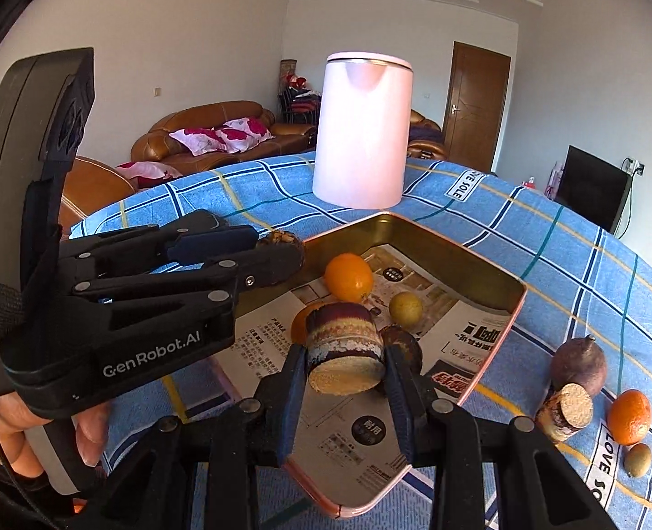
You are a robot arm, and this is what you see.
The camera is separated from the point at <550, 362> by 16.1 centimeters.
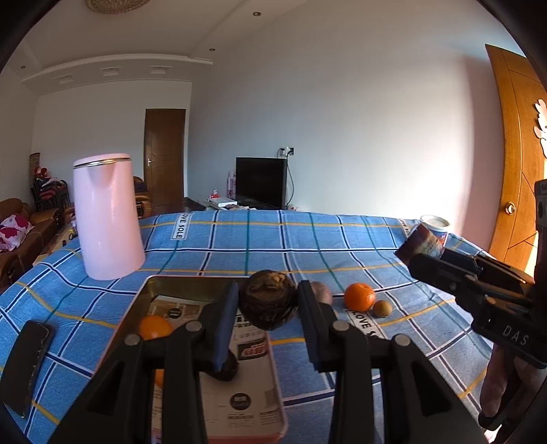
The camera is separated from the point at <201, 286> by 26.6 centimeters.
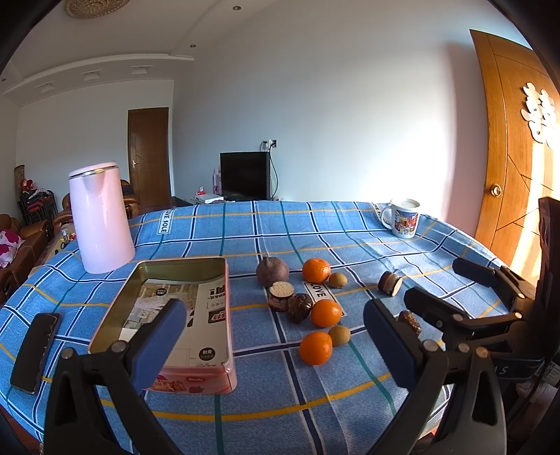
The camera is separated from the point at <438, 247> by 44.2 centimeters.
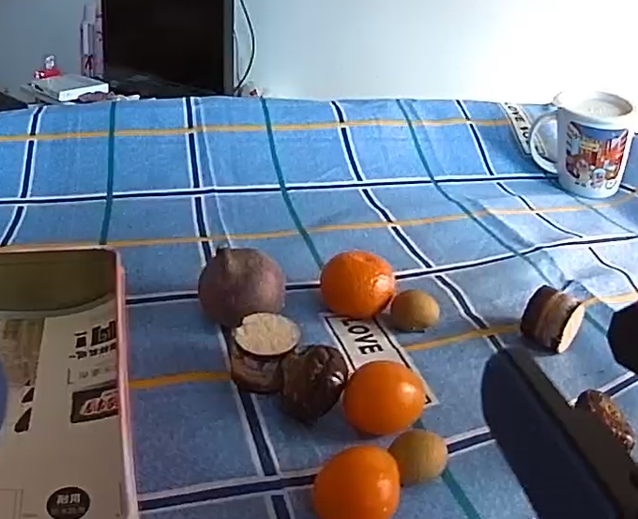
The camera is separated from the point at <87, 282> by 32.3 centimeters.
